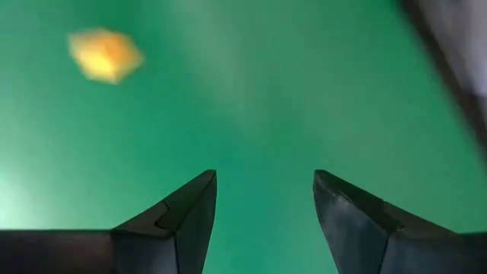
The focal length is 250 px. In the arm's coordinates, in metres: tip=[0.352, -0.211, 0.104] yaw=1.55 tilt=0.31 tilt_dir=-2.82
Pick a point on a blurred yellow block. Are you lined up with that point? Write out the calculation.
Blurred yellow block: at (103, 55)
Spot straight below the gripper: (270, 153)
Error right in the picture ≈ -0.156 m
Error up in the picture ≈ 0.092 m
Picture right, in the arm's axes = (cos(yaw), sin(yaw)) = (cos(1.55), sin(1.55)) = (0.021, 1.000)
Picture up, in the arm's axes = (-sin(yaw), cos(yaw)) = (-1.000, 0.021)
Move = error right × picture right + error up × picture up = -0.156 × (0.021, 1.000) + 0.092 × (-1.000, 0.021) = (-0.095, -0.154) m
Goal = tip + move = (0.352, -0.211) + (-0.095, -0.154) = (0.257, -0.365) m
Length of the move = √((-0.095)² + (-0.154)²) = 0.181 m
Lined up (within 0.02 m)? 0.181 ≥ 0.02, so no
